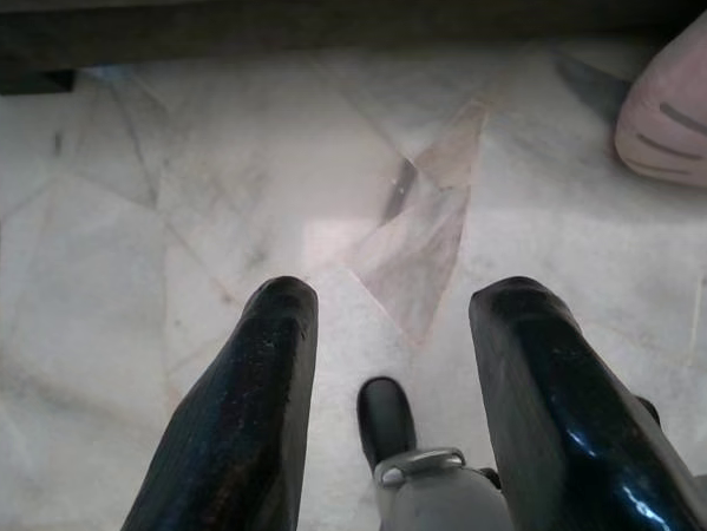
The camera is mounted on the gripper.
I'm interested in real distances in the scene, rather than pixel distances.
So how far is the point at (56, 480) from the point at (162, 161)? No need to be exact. ~479 mm
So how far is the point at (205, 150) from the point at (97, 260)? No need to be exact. ~228 mm
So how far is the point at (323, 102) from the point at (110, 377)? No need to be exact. ~506 mm
